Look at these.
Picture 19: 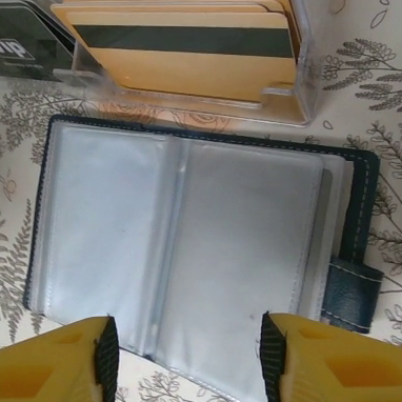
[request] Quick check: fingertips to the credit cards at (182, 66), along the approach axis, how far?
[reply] 9 centimetres
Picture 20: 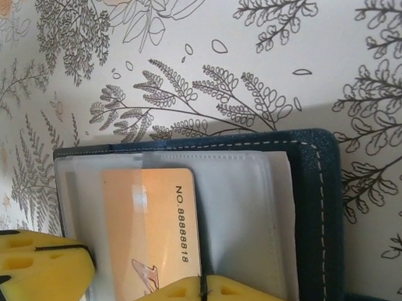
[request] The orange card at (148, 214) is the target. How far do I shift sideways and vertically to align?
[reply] 2 centimetres to the left, 1 centimetre up
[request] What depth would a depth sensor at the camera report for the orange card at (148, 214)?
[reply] 11 centimetres
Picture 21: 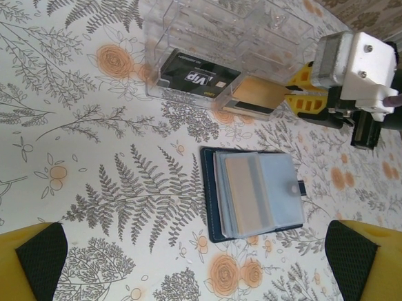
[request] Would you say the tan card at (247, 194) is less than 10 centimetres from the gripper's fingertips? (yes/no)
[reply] No
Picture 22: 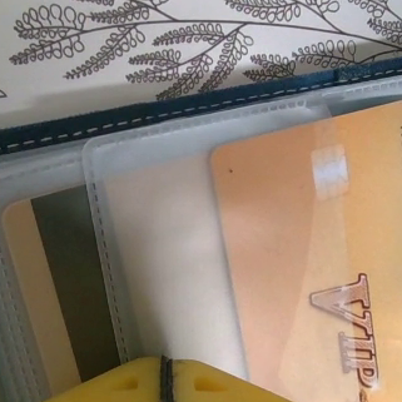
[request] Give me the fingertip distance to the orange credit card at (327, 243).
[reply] 4 centimetres
